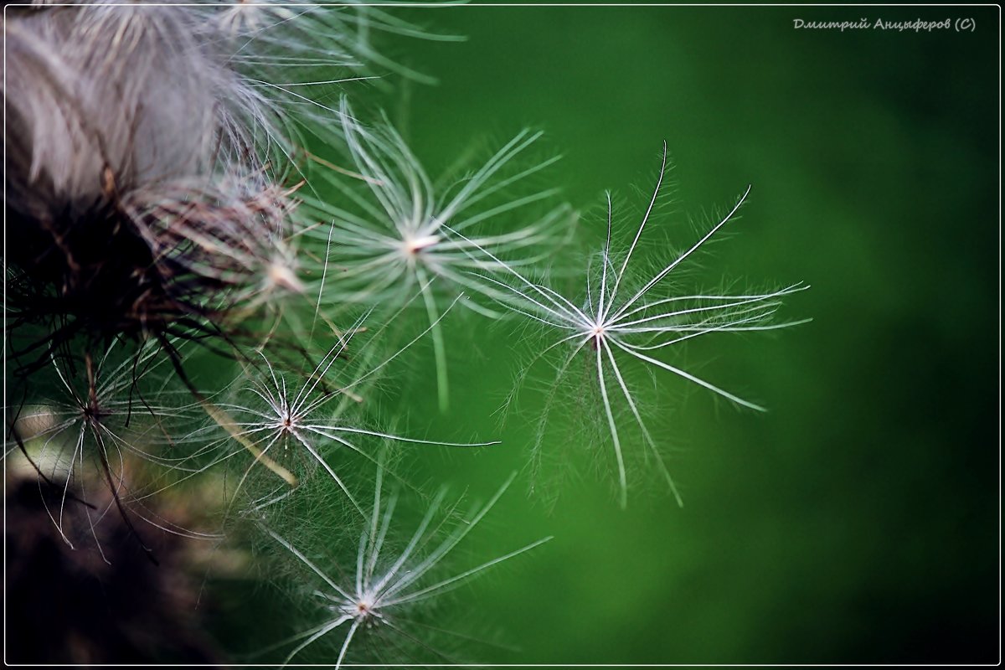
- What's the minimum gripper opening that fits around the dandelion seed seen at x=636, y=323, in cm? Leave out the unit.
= 2.2
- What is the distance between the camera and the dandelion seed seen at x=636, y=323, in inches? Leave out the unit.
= 2.6
